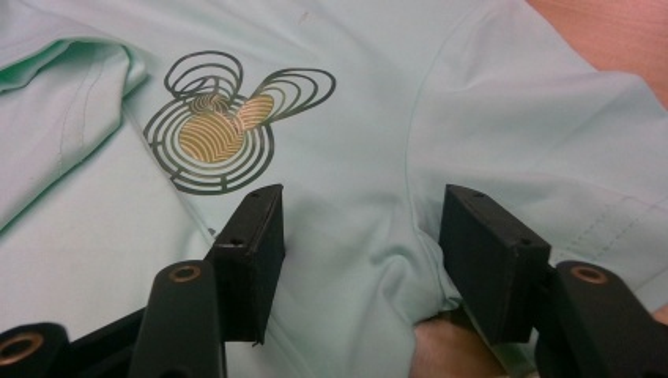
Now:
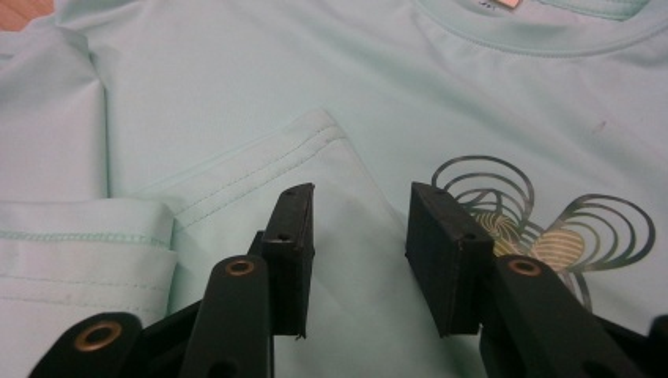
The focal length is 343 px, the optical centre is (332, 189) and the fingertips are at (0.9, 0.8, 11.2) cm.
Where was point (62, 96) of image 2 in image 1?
out of view
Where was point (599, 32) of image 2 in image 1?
out of view
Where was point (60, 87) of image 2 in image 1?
out of view
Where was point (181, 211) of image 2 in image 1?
out of view
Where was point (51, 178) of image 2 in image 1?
out of view
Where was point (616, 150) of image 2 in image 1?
[315, 35]
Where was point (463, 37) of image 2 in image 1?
out of view
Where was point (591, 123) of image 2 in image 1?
[297, 15]
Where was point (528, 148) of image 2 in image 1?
[245, 42]
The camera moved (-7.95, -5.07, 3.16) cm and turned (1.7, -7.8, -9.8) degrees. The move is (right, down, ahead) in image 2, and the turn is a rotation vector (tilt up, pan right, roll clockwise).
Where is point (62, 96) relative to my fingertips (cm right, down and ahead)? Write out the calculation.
Match in image 1: out of view, so can't triangulate
Depth by eye ≈ 15.0 cm
Right of the camera ≈ -12.0 cm
Down from the camera ≈ -4.1 cm
Offset = (right, down, depth) - fingertips = (-12.0, -4.1, 15.0) - (0.9, 0.8, 11.2) = (-12.9, -4.9, 3.8) cm
Between the fingers? no
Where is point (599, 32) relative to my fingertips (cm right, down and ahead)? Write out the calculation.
Match in image 1: out of view, so can't triangulate
Depth by eye ≈ 15.4 cm
Right of the camera ≈ 12.1 cm
Down from the camera ≈ -7.2 cm
Offset = (right, down, depth) - fingertips = (12.1, -7.2, 15.4) - (0.9, 0.8, 11.2) = (11.2, -8.0, 4.2) cm
Between the fingers? no
